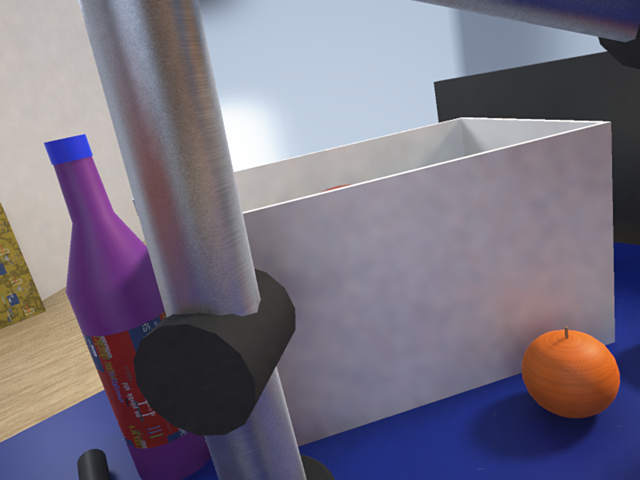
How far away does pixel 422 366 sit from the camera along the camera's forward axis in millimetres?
436

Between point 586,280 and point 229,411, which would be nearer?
point 229,411

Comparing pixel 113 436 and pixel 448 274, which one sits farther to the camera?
pixel 113 436

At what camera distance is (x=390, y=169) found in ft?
2.131

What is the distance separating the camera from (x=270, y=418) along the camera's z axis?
0.958ft

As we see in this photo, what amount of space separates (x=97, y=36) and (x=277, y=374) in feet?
0.701

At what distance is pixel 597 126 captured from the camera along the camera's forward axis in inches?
16.21

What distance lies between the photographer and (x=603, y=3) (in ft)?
0.632

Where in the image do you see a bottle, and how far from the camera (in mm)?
(118,312), 370 mm

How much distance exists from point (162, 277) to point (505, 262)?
302mm

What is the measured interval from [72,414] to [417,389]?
15.78 inches

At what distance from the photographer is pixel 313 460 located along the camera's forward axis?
0.362 metres

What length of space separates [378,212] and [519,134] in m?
0.249

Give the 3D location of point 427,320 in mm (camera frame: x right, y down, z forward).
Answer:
(96, 72, 425)

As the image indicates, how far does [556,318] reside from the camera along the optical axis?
0.455 metres

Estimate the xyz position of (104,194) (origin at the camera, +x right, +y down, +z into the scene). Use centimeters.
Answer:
(-17.1, -3.6, 37.8)

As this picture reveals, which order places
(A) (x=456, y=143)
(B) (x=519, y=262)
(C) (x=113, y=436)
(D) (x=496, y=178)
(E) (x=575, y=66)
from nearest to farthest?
(D) (x=496, y=178)
(B) (x=519, y=262)
(C) (x=113, y=436)
(A) (x=456, y=143)
(E) (x=575, y=66)

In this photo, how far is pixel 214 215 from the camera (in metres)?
0.249
